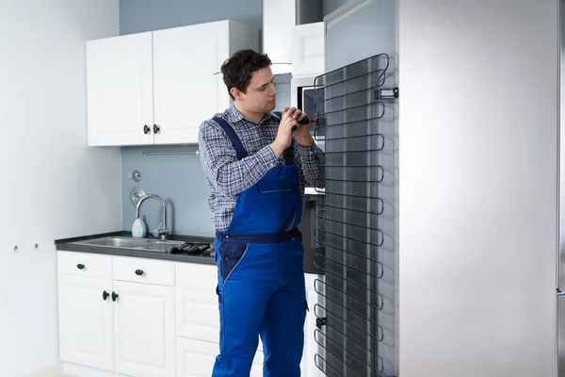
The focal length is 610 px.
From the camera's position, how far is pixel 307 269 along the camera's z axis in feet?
8.14

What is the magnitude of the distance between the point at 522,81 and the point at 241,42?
6.69 feet

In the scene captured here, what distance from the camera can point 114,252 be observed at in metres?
3.30

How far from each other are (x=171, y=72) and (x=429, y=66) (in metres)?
2.19

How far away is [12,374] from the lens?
10.8 feet

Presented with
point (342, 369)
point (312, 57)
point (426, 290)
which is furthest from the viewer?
point (312, 57)

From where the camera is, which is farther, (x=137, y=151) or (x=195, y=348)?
(x=137, y=151)

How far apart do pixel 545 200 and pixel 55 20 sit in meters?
3.02

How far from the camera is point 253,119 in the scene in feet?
6.81

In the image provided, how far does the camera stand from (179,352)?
311cm

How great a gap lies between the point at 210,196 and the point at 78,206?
74.7 inches

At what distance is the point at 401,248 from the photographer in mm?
1425

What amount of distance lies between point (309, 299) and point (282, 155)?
0.78m

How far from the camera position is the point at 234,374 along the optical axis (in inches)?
75.5

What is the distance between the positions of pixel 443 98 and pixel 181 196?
2.56 m

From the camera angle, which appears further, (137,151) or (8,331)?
(137,151)

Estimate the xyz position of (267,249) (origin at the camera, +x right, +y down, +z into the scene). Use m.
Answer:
(-0.05, 0.19, 1.93)

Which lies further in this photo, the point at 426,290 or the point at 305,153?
the point at 305,153

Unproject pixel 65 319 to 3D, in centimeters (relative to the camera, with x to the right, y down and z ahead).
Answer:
(-126, 75, 352)

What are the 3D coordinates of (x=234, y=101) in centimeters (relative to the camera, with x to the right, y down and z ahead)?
(-16, -30, 206)

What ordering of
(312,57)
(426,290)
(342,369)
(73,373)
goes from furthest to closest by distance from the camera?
1. (73,373)
2. (312,57)
3. (342,369)
4. (426,290)

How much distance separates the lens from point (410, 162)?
1418 millimetres

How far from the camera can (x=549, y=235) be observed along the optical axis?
1.48 m
